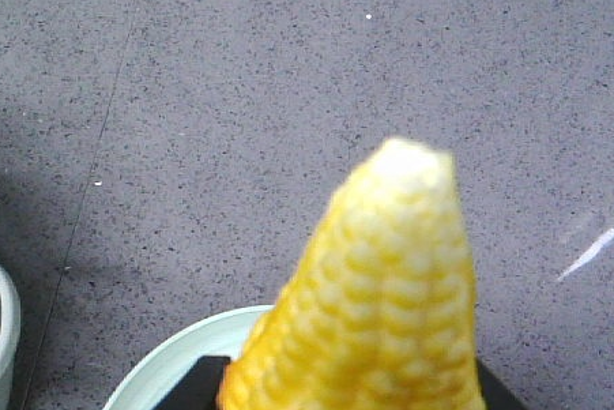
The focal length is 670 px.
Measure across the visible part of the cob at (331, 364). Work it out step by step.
True size ~ 3.4 cm
Endpoints: (242, 357), (475, 376)
Size in pixels = sqrt((475 - 242)**2 + (376 - 357)**2) = 234 px
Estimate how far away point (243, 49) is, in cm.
47.9
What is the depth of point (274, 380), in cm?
9.1
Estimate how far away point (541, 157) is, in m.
0.467
